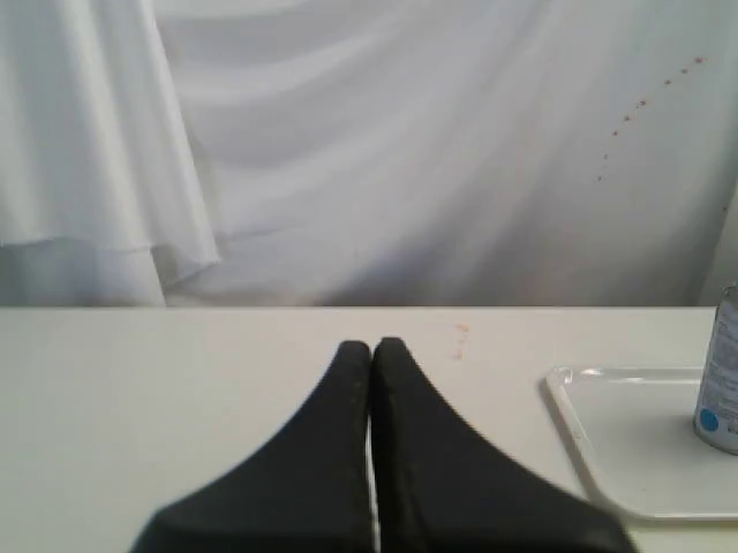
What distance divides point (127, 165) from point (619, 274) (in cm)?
77.0

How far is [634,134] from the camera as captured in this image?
0.857 metres

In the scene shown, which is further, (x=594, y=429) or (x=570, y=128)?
(x=570, y=128)

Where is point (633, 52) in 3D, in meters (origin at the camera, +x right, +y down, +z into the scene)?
(0.377, -0.281, 0.811)

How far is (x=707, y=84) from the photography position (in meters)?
0.829

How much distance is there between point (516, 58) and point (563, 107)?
10.6 centimetres

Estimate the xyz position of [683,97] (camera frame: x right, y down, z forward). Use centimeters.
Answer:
(46.1, -22.5, 83.7)

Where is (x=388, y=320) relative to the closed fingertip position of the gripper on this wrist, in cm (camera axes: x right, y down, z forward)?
(2.6, 6.1, 63.3)

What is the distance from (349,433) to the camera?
0.078 m

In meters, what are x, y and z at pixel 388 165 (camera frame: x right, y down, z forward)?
(0.032, -0.129, 0.853)

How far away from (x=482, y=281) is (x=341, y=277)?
230 mm

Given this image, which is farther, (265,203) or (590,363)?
(265,203)

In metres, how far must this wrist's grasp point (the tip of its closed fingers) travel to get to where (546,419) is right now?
0.482

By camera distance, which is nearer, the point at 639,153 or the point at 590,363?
the point at 590,363

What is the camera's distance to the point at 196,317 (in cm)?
76.1

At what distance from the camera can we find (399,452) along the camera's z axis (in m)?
0.074

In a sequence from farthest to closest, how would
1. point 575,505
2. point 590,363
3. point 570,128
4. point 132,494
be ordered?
point 570,128, point 590,363, point 132,494, point 575,505

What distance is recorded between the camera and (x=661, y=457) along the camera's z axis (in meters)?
0.500

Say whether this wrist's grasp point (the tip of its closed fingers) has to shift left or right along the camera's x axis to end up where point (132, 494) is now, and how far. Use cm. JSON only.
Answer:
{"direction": "left", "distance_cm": 19.1}

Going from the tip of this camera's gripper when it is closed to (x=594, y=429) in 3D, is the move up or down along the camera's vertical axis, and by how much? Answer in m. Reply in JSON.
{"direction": "down", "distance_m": 0.136}

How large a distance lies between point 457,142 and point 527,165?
0.116 meters

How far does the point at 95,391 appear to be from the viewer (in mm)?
600

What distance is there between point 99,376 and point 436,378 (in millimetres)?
368

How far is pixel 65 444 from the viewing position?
522 millimetres

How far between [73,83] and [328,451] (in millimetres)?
761

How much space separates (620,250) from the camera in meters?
0.919

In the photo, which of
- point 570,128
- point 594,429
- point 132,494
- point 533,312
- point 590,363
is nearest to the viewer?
point 132,494
